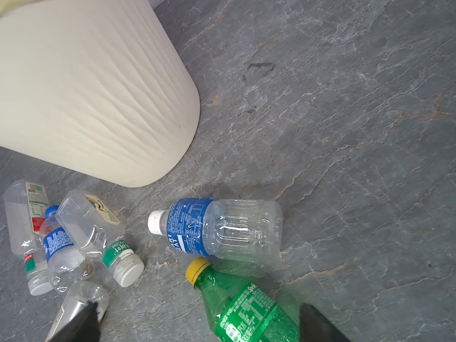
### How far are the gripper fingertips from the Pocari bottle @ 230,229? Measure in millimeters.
It's 144 mm.

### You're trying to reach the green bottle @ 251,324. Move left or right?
Looks like right.

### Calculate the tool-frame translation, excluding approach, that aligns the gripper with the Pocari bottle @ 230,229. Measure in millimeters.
The gripper should go 35 mm right and 55 mm down.

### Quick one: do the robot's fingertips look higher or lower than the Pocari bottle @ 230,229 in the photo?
In the photo, the robot's fingertips appear lower than the Pocari bottle @ 230,229.

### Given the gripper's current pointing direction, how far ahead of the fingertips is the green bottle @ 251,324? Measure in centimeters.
About 6.9 cm, forward only.

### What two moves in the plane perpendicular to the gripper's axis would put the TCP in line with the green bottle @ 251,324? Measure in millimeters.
In the gripper's own frame, pointing the fingers straight at the green bottle @ 251,324 calls for a shift of 48 mm right and 107 mm down.

